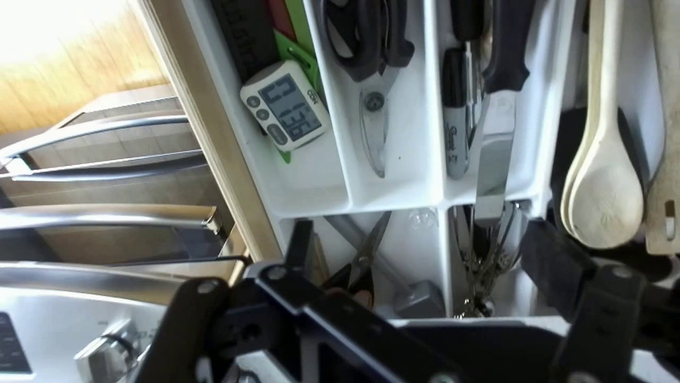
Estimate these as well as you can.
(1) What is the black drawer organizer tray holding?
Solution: The organizer tray is white, not black, and it holds kitchen utensils and tools.
(2) Figure out the depth difference between the surface at (404, 235) and the closer surface at (595, 220)
Report lengths in cm. Roughly is fine. Format: JSON
Solution: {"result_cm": 12}
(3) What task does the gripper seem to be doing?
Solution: Reaching into a drawer of kitchen utensils
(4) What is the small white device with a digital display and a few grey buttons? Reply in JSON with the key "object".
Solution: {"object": "digital timer"}
(5) Which one is deeper in the image, the surface at (264, 272) or the drawer near (213, 132)? Format: JSON
Solution: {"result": "drawer near (213, 132)"}
(6) How distant is the surface at (595, 220) from the drawer near (213, 132)? Report lengths in cm. Roughly is fine. Format: JSON
Solution: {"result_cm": 34}
